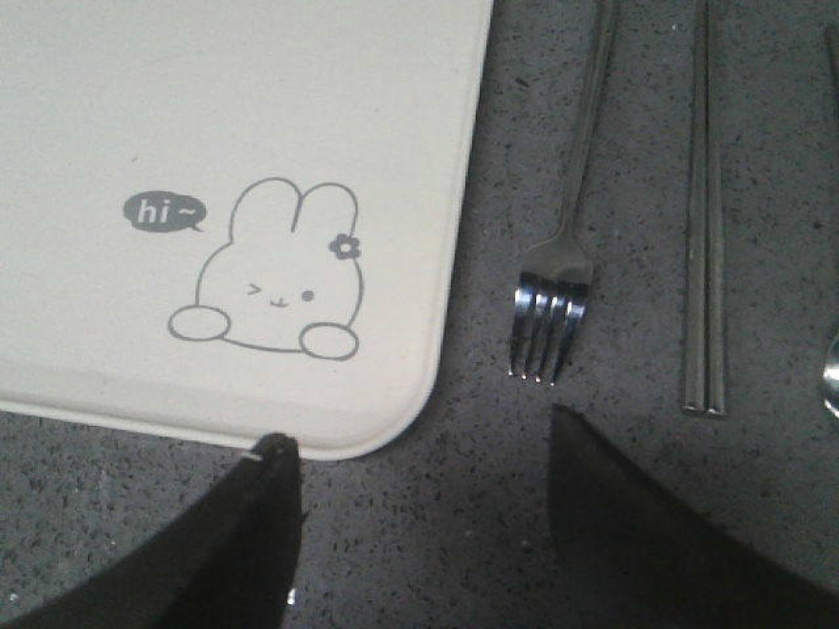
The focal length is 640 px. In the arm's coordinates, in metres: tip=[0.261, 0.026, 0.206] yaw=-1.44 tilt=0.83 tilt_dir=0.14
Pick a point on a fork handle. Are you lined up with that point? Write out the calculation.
Fork handle: at (586, 118)
Spot straight below the gripper: (435, 540)
Offset right in the picture ≈ 0.066 m
Offset up in the picture ≈ 0.160 m
Picture right, in the arm's axes = (cos(yaw), sin(yaw)) = (cos(-1.44), sin(-1.44)) = (0.130, -0.991)
Picture up, in the arm's axes = (-sin(yaw), cos(yaw)) = (0.991, 0.130)
Move = offset right × picture right + offset up × picture up = 0.066 × (0.130, -0.991) + 0.160 × (0.991, 0.130) = (0.167, -0.045) m
Target = tip + move = (0.261, 0.026) + (0.167, -0.045) = (0.428, -0.019) m
Length of the move = √(0.167² + (-0.045)²) = 0.173 m
Lined up (within 0.02 m)? 0.173 ≥ 0.02, so no
